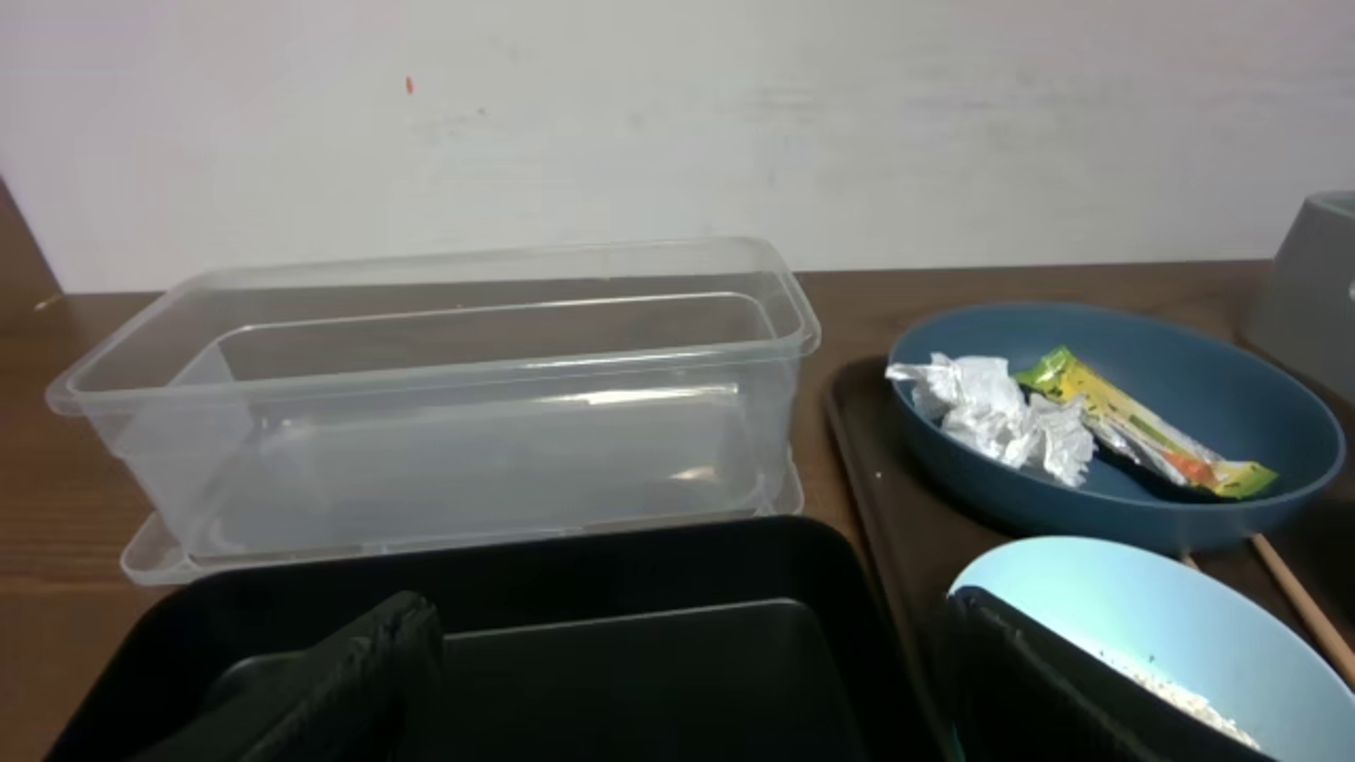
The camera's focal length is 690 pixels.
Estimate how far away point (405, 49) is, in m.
0.508
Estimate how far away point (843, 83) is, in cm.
53.1
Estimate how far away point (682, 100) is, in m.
0.534
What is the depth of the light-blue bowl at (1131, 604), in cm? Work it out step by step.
Real size ≈ 4.2 cm
Edges: (1154, 671), (1204, 573)
Size in pixels = √((1204 - 1154)² + (671 - 573)²) = 110 px
Depth = focal length · real size / size in pixels = 690 · 4.2 / 110 = 26.3 cm
